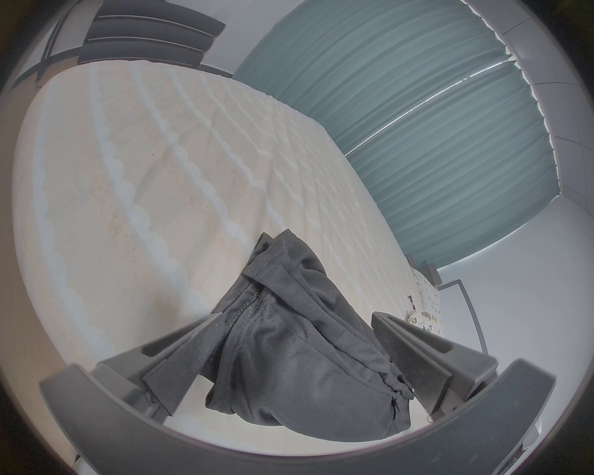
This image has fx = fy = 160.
[request] How far is the point at [410, 122] from where the picture was taken? Answer in meters.
[reply] Around 1.056 m.
[request] Which of the point at [195, 272] or the point at [438, 193] is the shorter distance from the camera?
[reply] The point at [195, 272].
[request] For this photo, is the point at [372, 276] or the point at [357, 225] closer to the camera?
[reply] The point at [372, 276].
[request] the depth at the point at [243, 297]? Answer in meters.
[reply] Around 0.131 m.
[request] How much distance lies between the point at [357, 225] and the point at [195, 272], point to point? Answer in meters.
[reply] Around 0.480 m.
[request] What's the camera's distance to the point at [269, 251]? Answer in meters.
[reply] Around 0.164 m.
